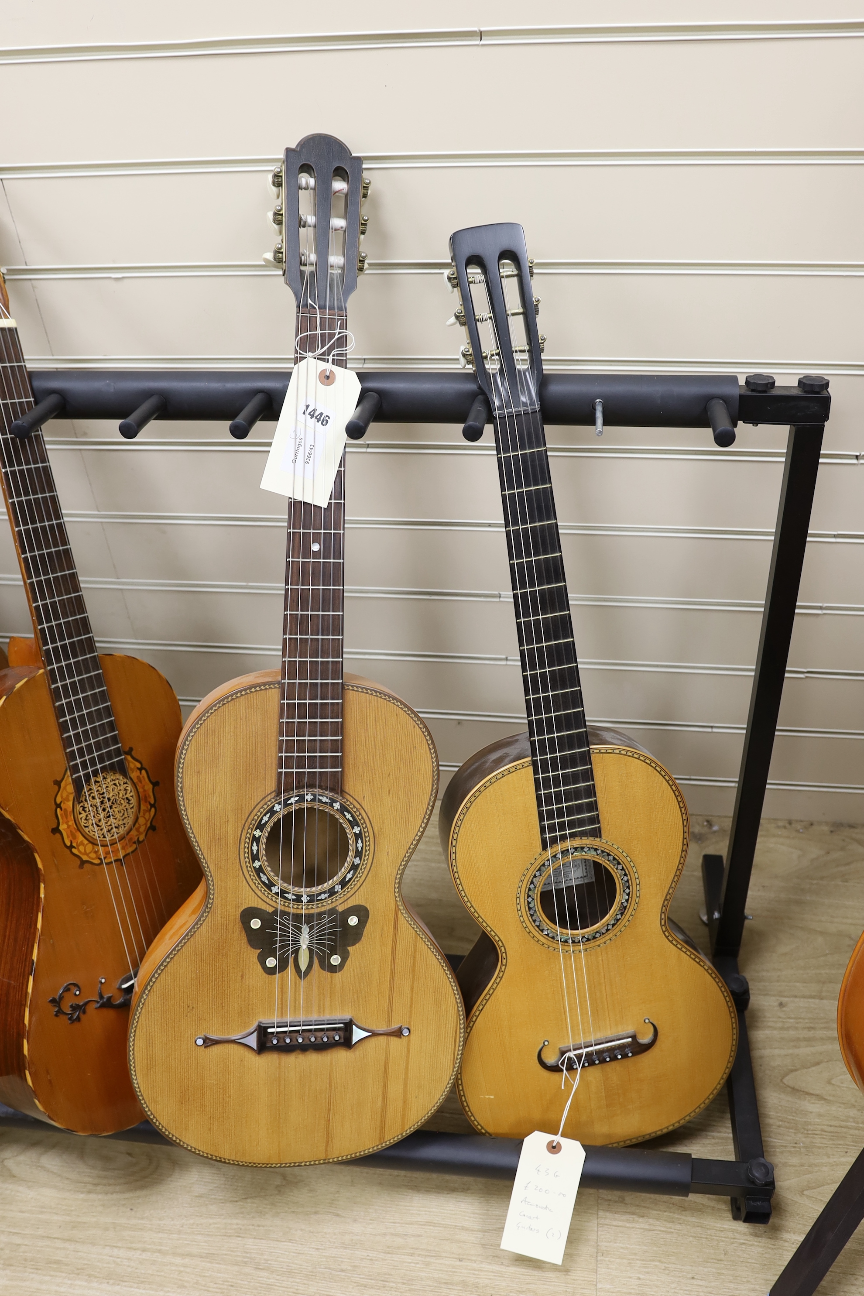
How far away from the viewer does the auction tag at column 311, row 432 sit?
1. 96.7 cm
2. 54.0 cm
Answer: 1.
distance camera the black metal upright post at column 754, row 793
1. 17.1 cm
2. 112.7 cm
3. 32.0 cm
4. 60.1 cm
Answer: 2.
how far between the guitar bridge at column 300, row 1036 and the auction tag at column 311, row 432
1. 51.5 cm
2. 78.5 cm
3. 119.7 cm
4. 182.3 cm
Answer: 1.
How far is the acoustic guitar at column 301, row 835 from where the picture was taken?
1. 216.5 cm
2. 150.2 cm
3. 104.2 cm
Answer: 3.
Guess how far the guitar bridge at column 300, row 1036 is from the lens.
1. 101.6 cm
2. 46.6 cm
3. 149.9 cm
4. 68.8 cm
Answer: 1.
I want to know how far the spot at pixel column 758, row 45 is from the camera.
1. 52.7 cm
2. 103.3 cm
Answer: 2.
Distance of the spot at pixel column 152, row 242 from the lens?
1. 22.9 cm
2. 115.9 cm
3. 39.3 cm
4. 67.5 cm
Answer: 2.
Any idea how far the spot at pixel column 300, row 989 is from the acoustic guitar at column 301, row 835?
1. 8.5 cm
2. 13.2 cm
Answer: 2.
